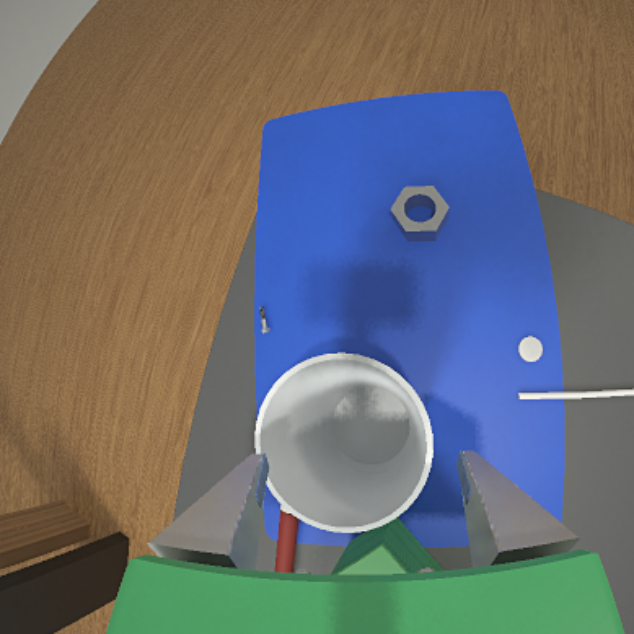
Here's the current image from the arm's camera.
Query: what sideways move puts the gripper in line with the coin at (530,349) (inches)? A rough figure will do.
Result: 5 to the right
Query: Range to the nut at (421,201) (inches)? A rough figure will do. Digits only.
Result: 11
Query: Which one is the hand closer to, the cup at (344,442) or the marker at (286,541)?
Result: cup
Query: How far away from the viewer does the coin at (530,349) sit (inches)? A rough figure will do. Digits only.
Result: 10
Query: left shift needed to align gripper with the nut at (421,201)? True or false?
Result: False.
